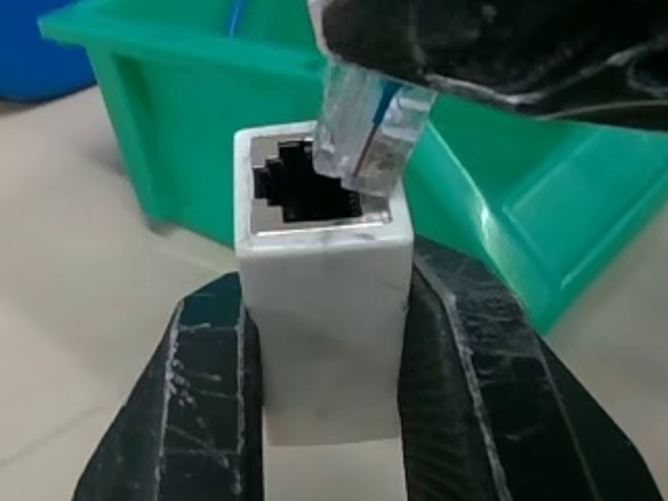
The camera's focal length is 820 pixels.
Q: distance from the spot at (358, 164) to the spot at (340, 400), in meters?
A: 0.031
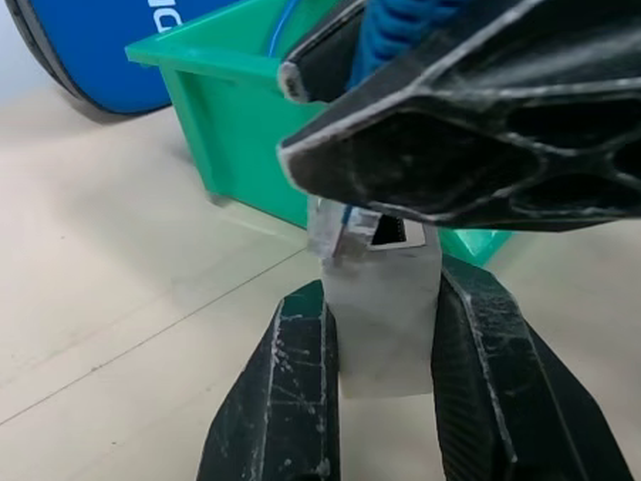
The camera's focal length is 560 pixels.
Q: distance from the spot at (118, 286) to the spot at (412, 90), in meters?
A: 0.192
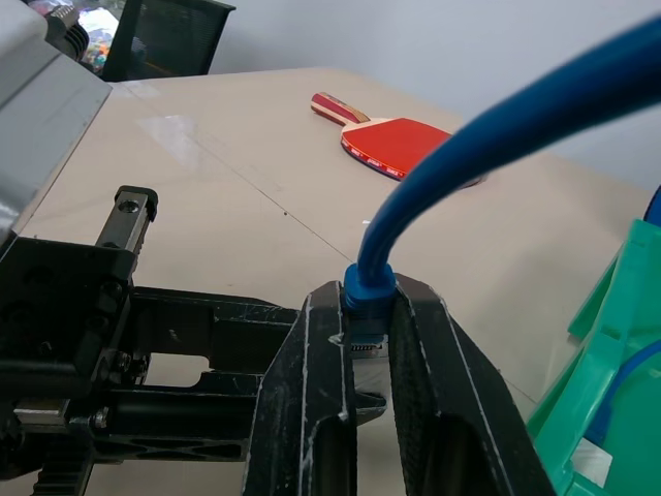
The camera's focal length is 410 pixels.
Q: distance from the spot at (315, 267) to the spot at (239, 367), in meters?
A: 0.143
